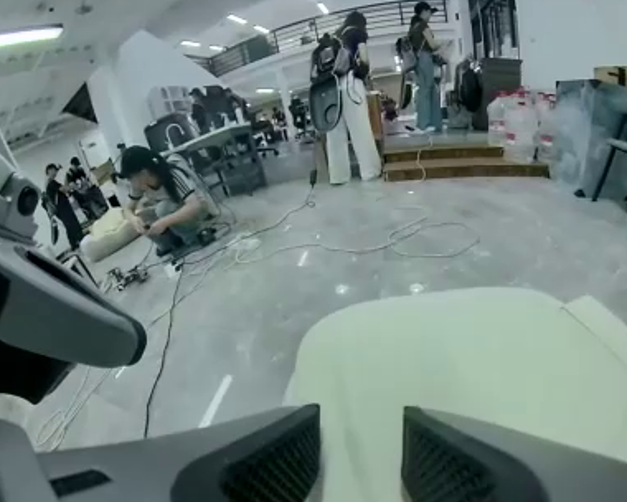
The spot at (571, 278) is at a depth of 609 millimeters.
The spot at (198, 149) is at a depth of 2820 millimeters.
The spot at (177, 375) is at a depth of 763 millimeters.
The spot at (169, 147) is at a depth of 3262 millimeters.
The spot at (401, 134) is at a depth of 2719 millimeters.
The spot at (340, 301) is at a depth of 870 millimeters.
